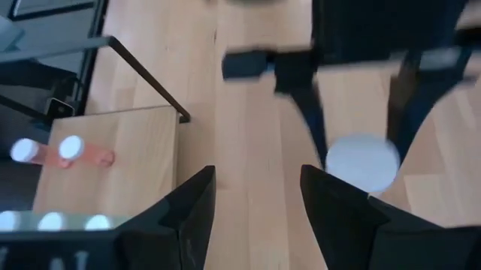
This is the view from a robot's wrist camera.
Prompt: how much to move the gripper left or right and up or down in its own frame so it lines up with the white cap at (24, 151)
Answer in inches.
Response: Move 10.2 in left and 2.3 in down.

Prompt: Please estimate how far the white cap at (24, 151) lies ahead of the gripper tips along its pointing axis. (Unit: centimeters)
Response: 15.7 cm along the approach axis.

